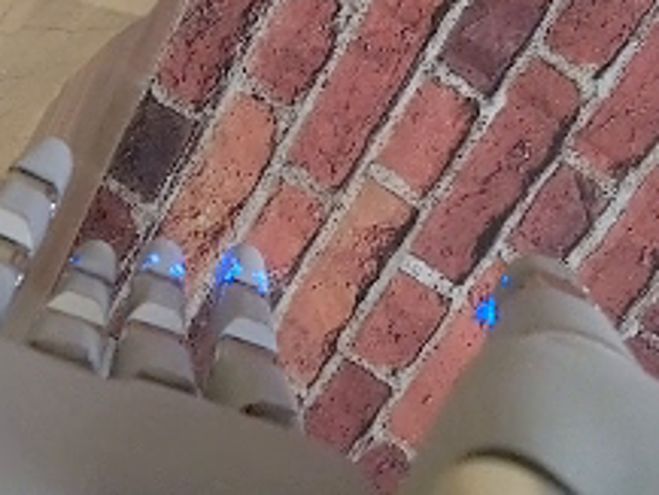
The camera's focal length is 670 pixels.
the spot at pixel x=126, y=208 depth from viewpoint (metres) ... 0.618
the spot at pixel x=463, y=314 distance from lens (metres) ... 0.653
lens-to-spot at pixel x=584, y=74 distance (metres) ... 0.600
depth reading for the spot at pixel x=514, y=44 (metres) ... 0.592
the spot at pixel x=408, y=101 ↔ the spot at pixel x=326, y=335 distance (metres) ... 0.214
